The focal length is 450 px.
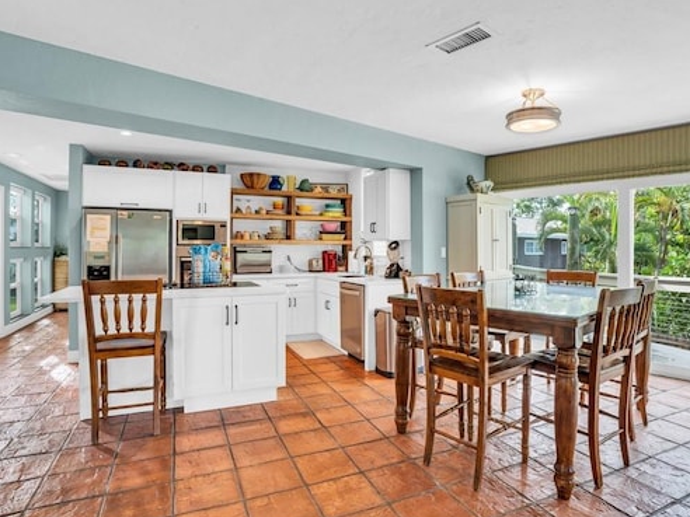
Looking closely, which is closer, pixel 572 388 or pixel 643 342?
pixel 572 388

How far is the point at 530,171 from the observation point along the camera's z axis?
500cm

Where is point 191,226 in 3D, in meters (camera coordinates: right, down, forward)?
(-1.85, -0.40, 5.62)

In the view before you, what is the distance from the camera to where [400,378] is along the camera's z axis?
9.80 feet

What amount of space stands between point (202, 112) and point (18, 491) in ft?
8.09

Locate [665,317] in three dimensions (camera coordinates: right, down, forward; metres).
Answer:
(3.15, 0.58, 4.21)

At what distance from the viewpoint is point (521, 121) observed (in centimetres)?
309

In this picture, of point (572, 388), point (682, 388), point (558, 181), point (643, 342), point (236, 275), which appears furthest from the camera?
point (236, 275)

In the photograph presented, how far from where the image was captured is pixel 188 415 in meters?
3.36

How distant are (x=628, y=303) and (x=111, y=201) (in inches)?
203

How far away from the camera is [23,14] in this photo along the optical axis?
8.05 ft

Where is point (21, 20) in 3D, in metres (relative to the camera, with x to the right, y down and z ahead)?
(-1.71, -1.27, 2.51)

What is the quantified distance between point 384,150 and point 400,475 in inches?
121

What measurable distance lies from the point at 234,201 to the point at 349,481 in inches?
175

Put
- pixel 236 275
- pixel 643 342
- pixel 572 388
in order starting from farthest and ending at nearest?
pixel 236 275, pixel 643 342, pixel 572 388

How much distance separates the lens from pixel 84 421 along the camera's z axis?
3278mm

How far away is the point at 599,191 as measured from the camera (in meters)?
4.58

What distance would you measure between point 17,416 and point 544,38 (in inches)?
169

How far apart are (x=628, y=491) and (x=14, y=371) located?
5215 mm

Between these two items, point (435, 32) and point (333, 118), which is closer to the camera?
point (435, 32)

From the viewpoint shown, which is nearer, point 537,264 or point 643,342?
point 643,342

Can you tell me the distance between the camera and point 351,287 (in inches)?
188

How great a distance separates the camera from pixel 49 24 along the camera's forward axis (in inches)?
100
